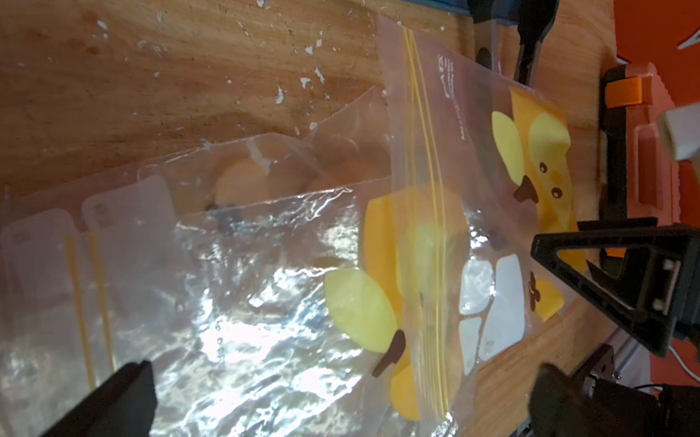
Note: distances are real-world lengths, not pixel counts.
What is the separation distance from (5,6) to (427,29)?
230 millimetres

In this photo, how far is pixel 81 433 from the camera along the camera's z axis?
0.249ft

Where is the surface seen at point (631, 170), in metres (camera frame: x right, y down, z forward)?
(0.358, -0.060, 0.476)

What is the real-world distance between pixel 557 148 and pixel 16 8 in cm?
33.6

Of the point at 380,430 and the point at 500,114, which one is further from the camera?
the point at 500,114

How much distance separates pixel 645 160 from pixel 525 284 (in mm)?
356

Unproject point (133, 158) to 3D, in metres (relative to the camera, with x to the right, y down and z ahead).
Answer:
(-0.083, -0.022, 0.140)

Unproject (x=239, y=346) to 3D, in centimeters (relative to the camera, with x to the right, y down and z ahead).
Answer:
(-4.2, 4.5, 14.9)

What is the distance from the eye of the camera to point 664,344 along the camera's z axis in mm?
222

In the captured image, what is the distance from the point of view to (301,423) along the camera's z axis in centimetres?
15.7

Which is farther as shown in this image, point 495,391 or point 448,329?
point 495,391

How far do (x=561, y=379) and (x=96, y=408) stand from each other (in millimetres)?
102

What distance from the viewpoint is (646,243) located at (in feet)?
0.747

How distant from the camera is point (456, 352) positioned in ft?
0.702

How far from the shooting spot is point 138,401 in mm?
95

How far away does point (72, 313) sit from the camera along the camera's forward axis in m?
0.131

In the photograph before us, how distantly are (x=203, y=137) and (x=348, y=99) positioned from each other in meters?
0.088

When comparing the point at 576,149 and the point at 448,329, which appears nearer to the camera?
the point at 448,329

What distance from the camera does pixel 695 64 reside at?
56.6 centimetres

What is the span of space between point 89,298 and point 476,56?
27.6 cm

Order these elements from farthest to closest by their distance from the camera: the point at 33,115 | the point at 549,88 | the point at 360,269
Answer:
the point at 549,88
the point at 360,269
the point at 33,115

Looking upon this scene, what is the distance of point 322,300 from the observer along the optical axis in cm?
15.7

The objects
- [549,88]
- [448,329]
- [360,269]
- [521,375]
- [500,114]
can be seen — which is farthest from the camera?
[549,88]
